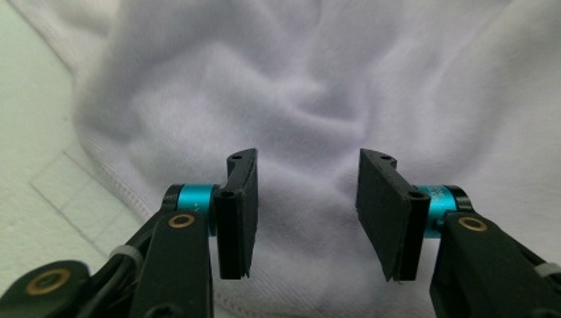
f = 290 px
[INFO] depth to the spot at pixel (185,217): 7.1 centimetres
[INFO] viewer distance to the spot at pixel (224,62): 15.3 centimetres
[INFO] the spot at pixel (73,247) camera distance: 12.0 centimetres
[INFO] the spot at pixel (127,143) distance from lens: 14.1 centimetres
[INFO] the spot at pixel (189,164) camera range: 11.9 centimetres
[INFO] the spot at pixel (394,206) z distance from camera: 7.5 centimetres
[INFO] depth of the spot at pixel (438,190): 8.2 centimetres
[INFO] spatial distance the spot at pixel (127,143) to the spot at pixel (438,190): 13.5 centimetres
